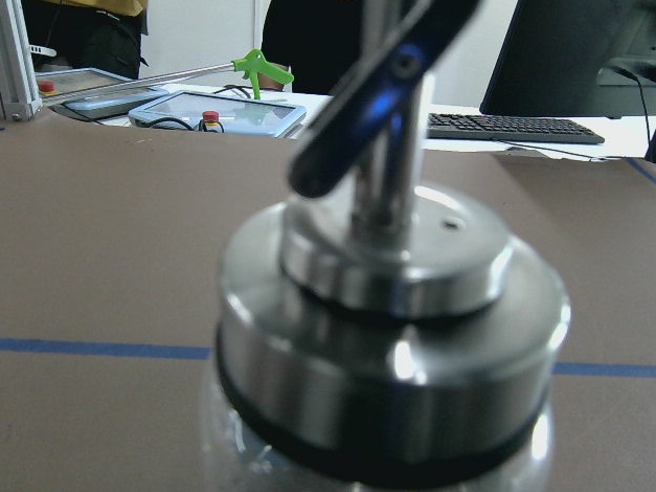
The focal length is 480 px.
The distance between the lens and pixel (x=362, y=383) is 12.8 cm.
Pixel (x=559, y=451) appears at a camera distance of 24.6 cm.
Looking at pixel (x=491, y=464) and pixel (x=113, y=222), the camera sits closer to pixel (x=491, y=464).
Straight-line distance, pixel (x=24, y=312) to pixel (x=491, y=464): 28.4 cm.
